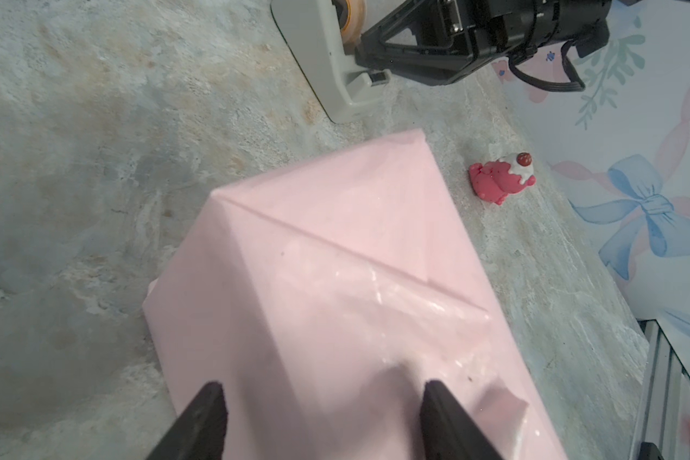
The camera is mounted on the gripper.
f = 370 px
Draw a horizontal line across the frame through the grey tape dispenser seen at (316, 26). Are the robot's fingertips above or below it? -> Below
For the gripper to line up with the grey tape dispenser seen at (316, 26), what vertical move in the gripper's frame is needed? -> Up 2.5in
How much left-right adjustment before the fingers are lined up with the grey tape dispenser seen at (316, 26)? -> Left 0.3in
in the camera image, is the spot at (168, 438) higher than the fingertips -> No
